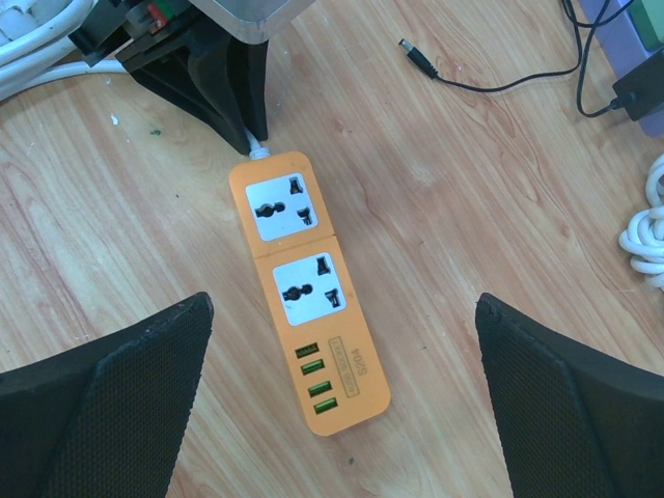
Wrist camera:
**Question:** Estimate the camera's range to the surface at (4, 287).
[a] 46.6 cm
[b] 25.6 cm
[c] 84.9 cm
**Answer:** [b] 25.6 cm

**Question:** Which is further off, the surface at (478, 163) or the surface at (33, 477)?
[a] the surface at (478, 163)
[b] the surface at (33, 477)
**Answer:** [a] the surface at (478, 163)

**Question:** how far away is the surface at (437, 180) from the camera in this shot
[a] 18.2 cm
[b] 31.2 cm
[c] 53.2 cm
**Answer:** [b] 31.2 cm

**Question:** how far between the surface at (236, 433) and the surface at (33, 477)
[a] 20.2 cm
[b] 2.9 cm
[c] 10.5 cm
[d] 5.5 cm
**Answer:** [a] 20.2 cm

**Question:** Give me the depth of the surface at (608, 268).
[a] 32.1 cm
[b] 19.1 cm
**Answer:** [a] 32.1 cm

